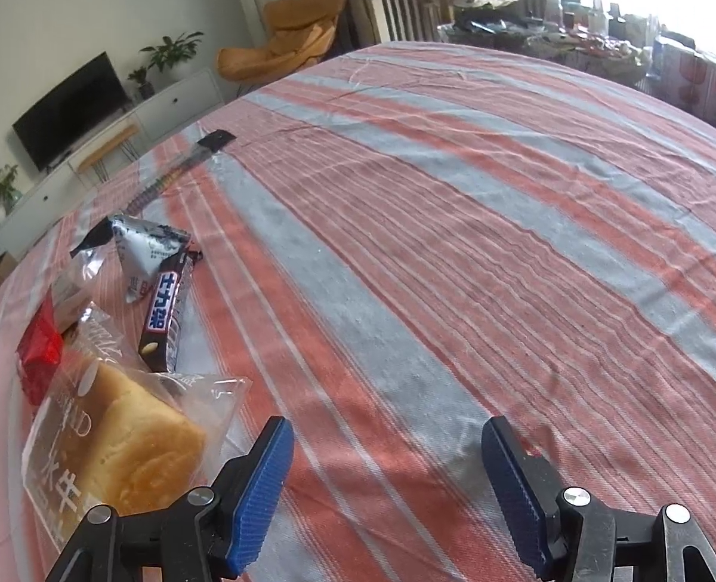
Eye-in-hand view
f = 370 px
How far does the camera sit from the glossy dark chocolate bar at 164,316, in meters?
around 0.18 m

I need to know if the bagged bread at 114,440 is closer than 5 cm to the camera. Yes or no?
no

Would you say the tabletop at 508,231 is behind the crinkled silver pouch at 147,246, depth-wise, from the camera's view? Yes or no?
no

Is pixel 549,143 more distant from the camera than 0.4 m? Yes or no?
no

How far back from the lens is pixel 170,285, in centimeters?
around 19 cm

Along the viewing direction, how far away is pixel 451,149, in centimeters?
around 24 cm

